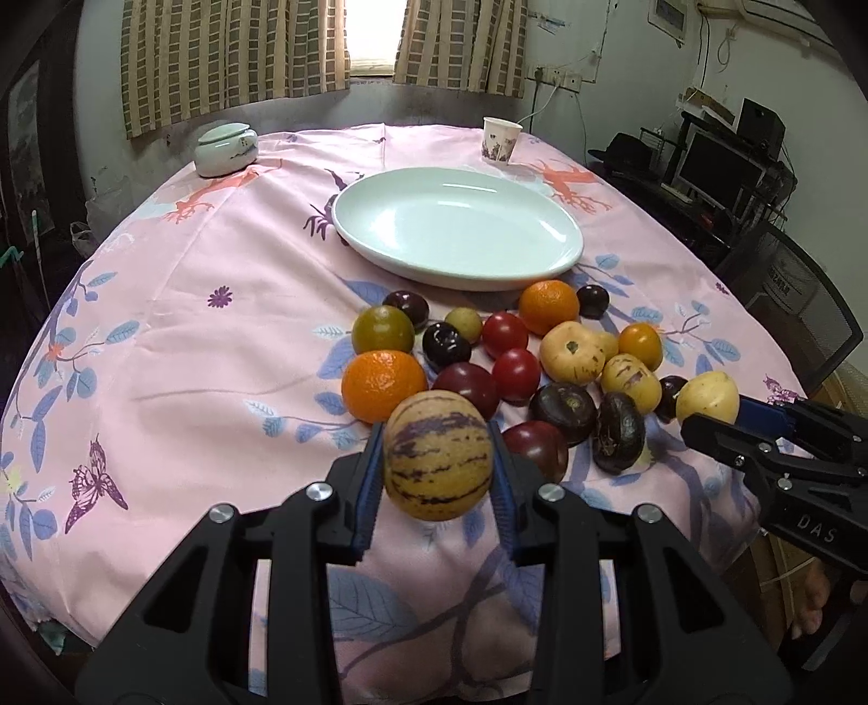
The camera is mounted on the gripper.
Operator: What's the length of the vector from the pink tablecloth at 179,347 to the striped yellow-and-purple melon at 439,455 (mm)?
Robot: About 234 mm.
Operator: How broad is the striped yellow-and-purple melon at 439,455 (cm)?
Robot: About 3.3 cm.
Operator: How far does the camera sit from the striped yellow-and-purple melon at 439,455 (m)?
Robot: About 0.087 m.
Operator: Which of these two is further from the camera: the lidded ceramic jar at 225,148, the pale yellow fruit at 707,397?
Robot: The lidded ceramic jar.
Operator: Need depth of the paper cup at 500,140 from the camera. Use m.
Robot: About 0.505 m.
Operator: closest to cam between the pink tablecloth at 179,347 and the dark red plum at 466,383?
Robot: The dark red plum.
